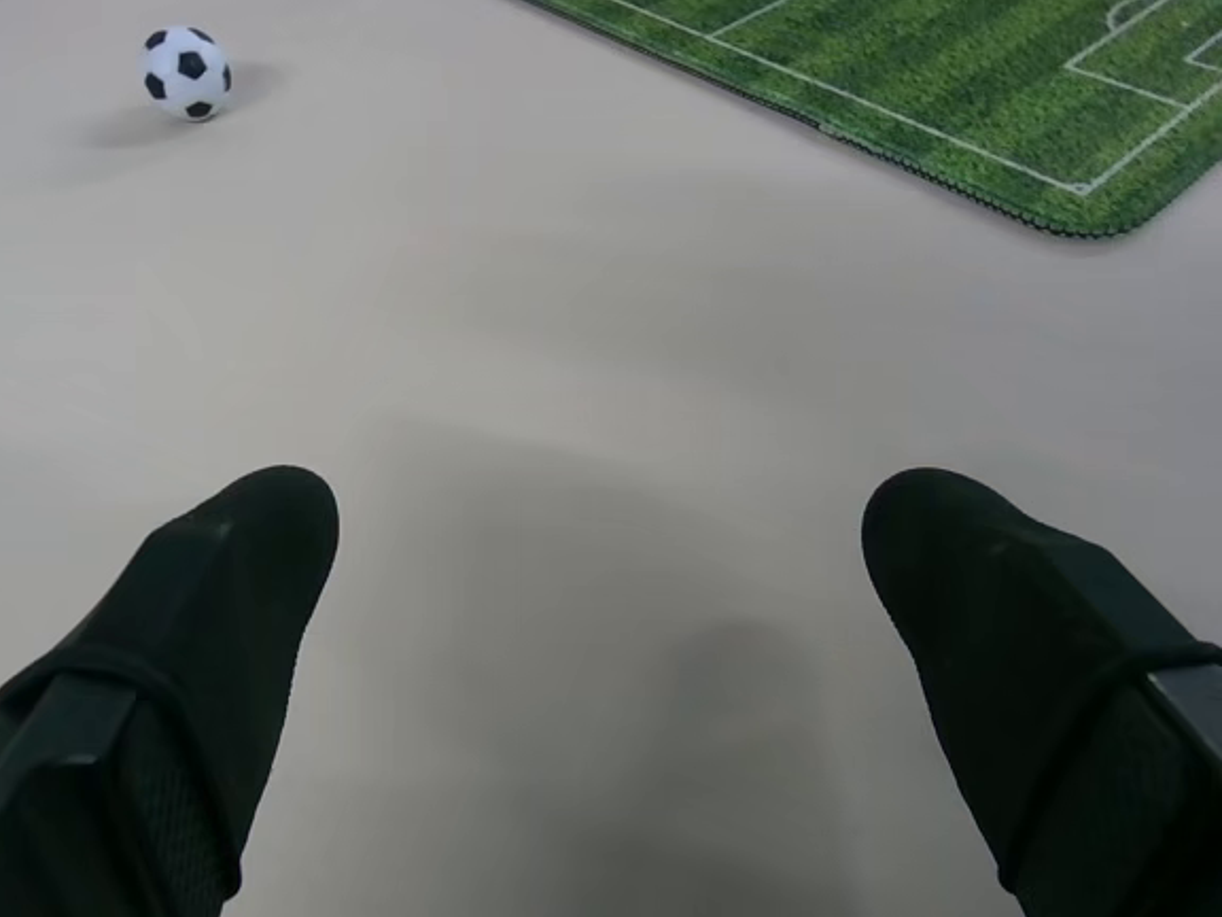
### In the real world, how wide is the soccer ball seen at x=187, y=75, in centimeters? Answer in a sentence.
To grasp the soccer ball seen at x=187, y=75, the gripper must open about 2.4 centimeters.

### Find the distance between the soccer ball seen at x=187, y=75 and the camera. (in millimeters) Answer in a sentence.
Looking through the camera, the soccer ball seen at x=187, y=75 is about 239 millimeters away.

